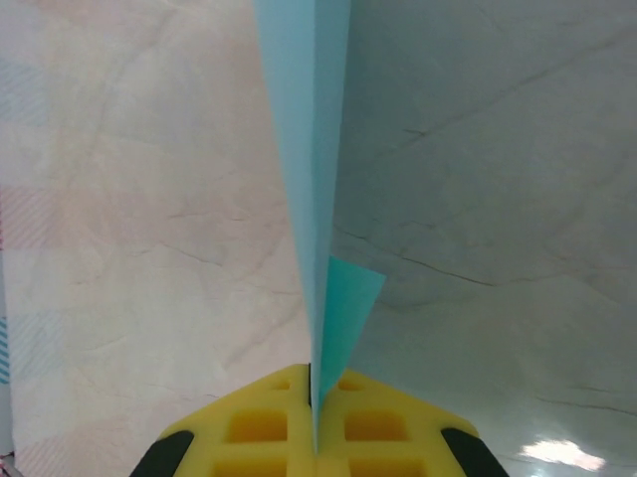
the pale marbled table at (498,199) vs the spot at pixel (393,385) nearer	The pale marbled table at (498,199).
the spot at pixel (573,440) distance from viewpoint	10 centimeters.
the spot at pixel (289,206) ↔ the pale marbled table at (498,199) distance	8 centimeters.
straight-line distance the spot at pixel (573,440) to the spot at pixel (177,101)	22 centimeters.
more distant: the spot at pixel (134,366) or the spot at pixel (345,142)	The spot at pixel (134,366).
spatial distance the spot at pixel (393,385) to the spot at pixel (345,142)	9 centimeters.
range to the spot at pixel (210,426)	6 centimeters.
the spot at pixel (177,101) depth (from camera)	21 centimeters.
